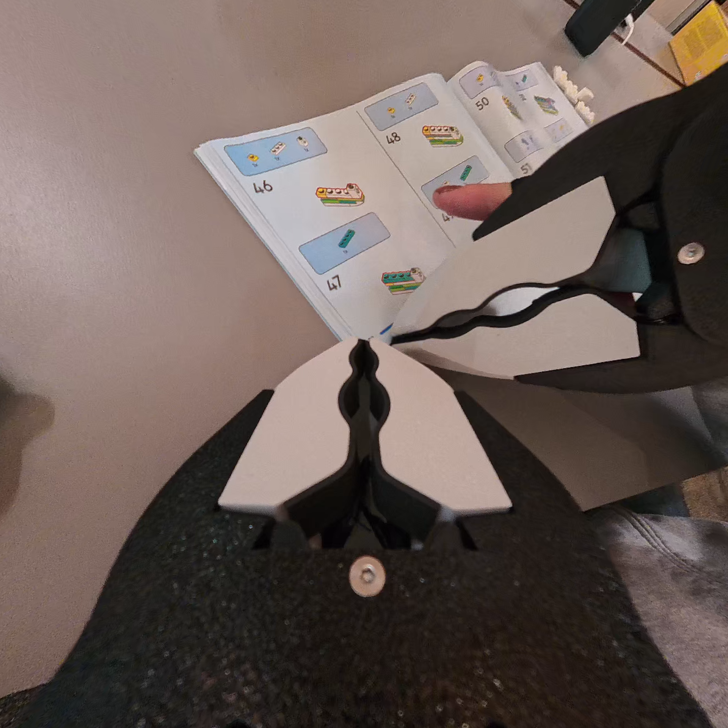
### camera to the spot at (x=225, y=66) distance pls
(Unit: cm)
15.9 cm from the camera.

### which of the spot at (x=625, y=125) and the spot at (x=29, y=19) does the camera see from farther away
The spot at (x=29, y=19) is more distant.

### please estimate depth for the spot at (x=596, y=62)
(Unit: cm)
Maybe 39.0 cm.

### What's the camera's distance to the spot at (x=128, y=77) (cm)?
I'd say 13.7 cm.

